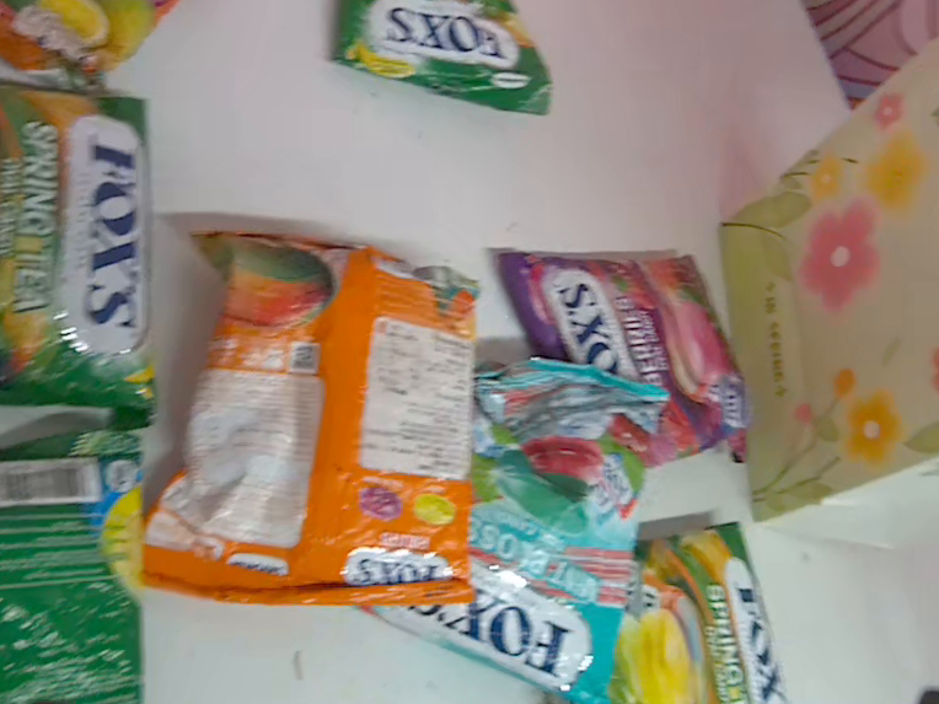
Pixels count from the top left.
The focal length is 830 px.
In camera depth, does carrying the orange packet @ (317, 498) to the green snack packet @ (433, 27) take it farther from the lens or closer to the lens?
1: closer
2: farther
2
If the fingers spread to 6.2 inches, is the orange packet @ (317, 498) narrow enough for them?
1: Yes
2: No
1
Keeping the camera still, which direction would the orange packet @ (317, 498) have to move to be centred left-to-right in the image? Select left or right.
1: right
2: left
1
